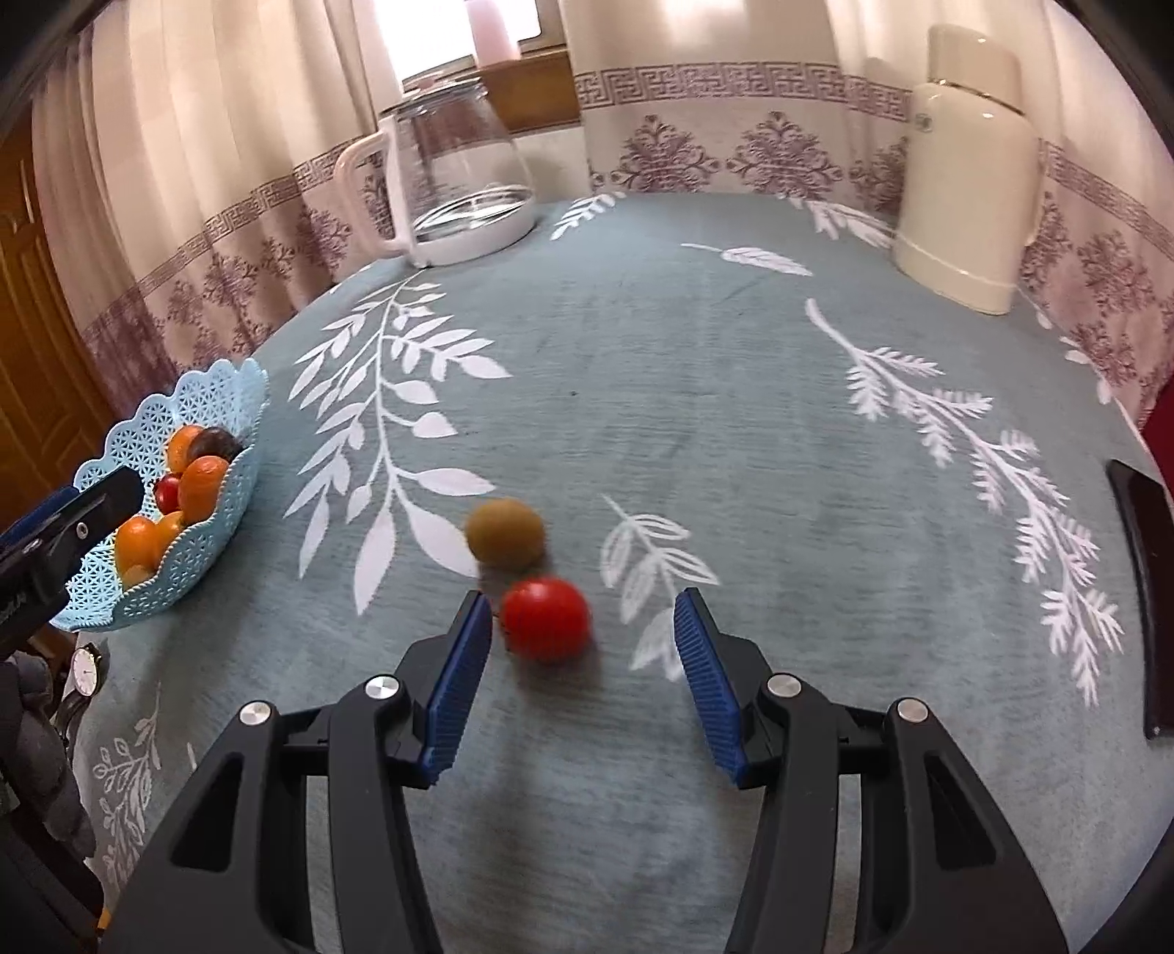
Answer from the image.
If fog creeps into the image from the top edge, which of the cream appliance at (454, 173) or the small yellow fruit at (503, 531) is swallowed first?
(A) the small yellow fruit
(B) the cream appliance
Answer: B
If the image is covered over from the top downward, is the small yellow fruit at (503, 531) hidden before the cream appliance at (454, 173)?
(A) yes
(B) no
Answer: B
